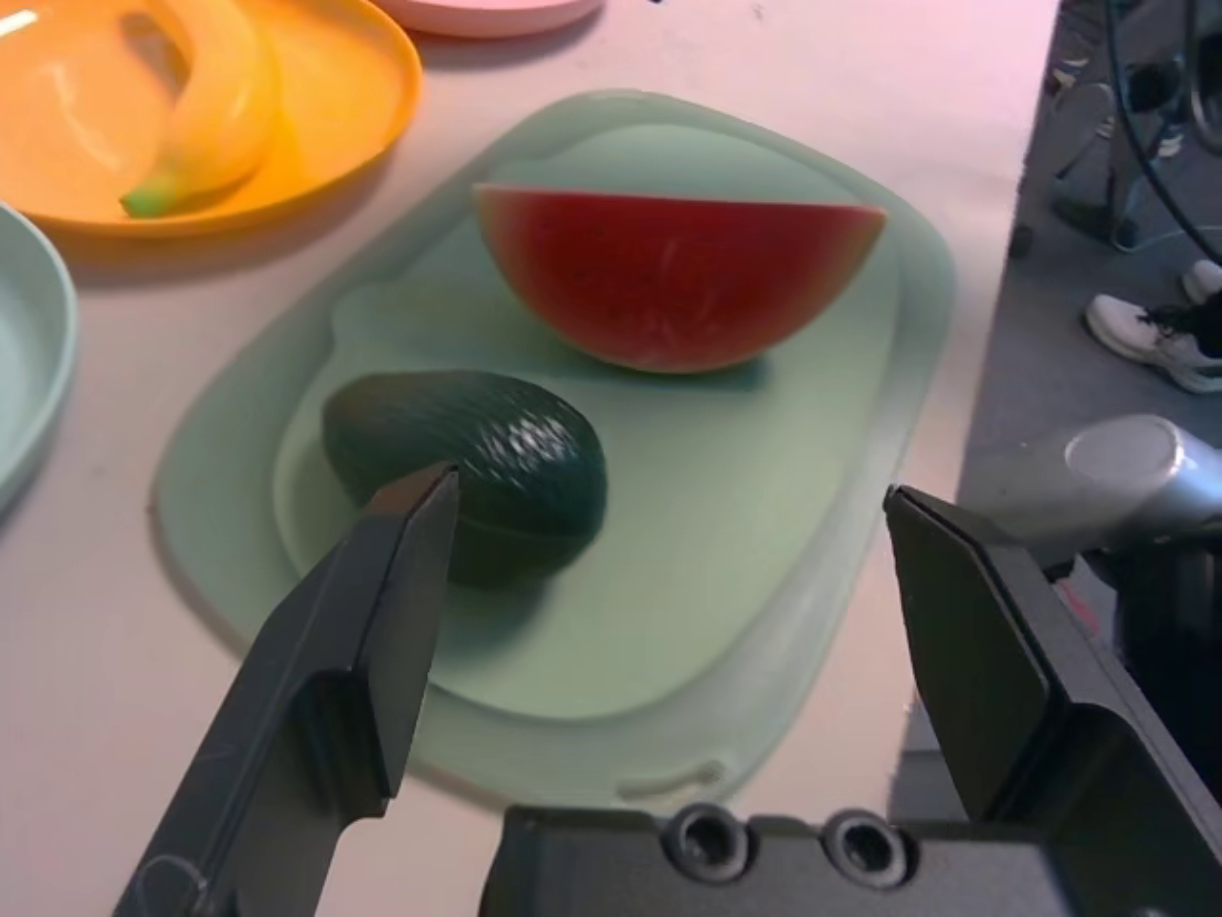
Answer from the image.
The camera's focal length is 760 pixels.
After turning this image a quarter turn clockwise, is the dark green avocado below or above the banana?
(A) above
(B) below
(B)
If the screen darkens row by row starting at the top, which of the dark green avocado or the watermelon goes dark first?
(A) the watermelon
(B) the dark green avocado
(A)
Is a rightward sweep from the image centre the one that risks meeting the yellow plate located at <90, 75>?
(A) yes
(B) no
(B)
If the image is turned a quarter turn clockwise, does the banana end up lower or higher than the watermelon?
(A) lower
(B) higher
(B)
